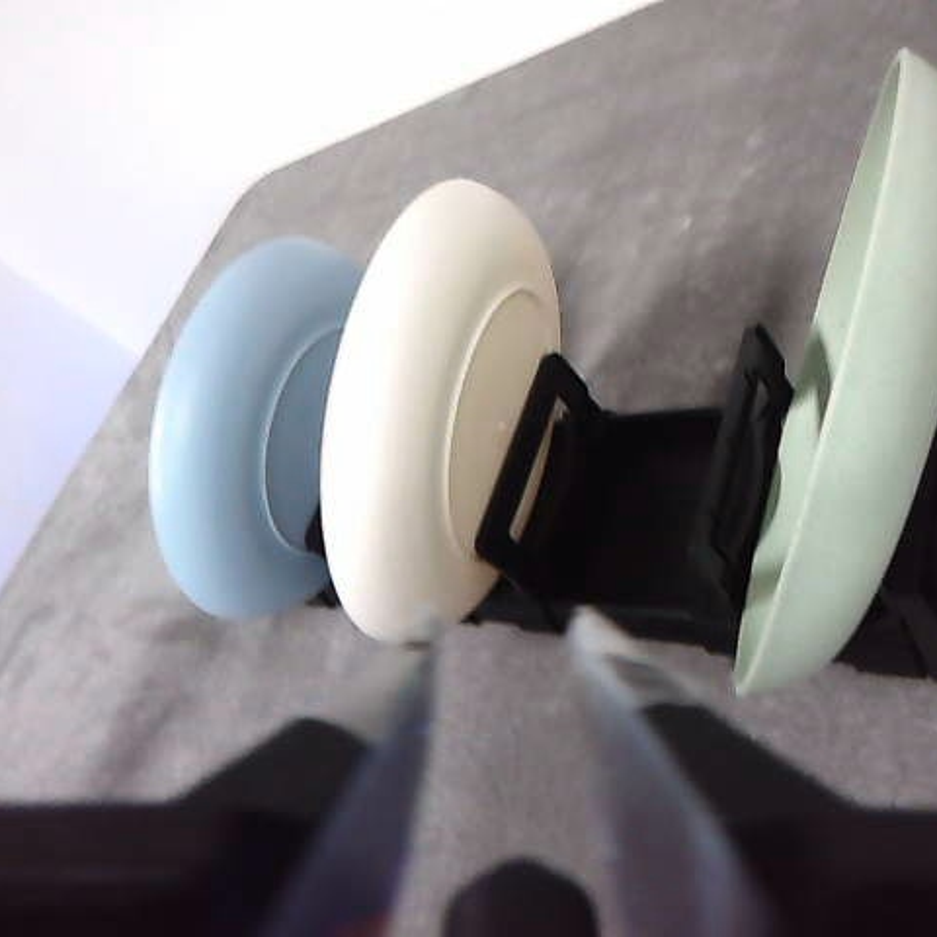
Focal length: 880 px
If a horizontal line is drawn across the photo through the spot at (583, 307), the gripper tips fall below it.
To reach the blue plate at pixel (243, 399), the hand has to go left.
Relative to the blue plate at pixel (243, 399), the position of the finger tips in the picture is lower.
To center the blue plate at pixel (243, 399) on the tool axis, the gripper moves 0.114 m to the left and 0.039 m down.
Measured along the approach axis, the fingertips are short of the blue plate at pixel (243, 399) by 0.252 m.
